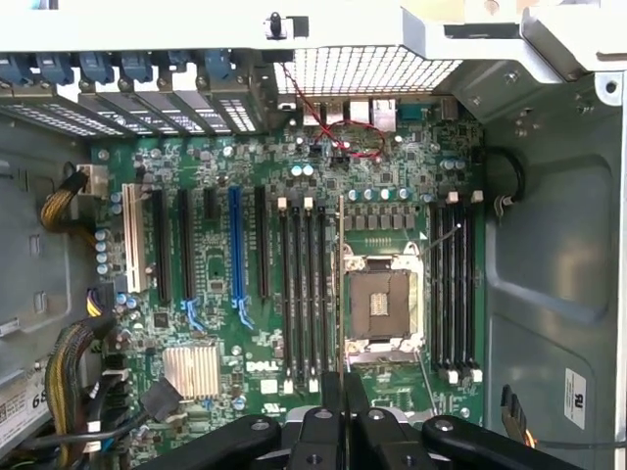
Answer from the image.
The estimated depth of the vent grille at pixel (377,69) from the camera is 0.221 m.
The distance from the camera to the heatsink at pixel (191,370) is 0.321 m.
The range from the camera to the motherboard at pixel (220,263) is 0.323 m.
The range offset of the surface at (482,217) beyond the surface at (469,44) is 0.143 m.
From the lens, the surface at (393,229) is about 0.325 m away.
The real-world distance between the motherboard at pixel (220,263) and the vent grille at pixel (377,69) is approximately 0.193 m.
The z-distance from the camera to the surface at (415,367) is 0.333 m.
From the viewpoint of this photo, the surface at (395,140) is 0.319 m away.
